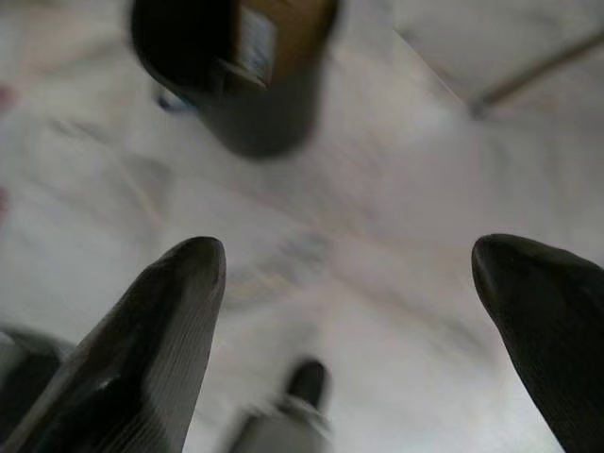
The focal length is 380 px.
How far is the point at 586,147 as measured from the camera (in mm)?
807

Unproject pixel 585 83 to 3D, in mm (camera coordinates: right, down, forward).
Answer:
(611, -298, 818)

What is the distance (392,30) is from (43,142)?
79.4cm

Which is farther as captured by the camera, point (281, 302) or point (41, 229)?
point (41, 229)

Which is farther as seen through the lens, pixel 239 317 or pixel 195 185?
pixel 195 185

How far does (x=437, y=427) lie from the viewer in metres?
0.64

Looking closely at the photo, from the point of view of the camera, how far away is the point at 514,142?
0.80m

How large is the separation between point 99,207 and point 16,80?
1.196ft

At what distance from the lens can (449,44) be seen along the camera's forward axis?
2.676ft

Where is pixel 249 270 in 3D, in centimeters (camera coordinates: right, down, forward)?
(-9.4, 8.8, 71.7)

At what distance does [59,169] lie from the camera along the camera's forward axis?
2.728ft

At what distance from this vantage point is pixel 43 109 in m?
0.85

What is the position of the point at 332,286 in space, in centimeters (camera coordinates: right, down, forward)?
(5.9, 11.4, 69.1)

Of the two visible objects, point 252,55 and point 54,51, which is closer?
point 252,55

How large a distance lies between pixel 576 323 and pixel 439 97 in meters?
0.82

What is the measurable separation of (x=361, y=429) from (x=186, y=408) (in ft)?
2.15

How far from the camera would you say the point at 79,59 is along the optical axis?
86.5 centimetres

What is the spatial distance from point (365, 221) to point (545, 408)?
2.129ft

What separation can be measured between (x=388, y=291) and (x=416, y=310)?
5.9 centimetres

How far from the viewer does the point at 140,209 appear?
2.622 feet

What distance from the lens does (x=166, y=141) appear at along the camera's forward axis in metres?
0.82
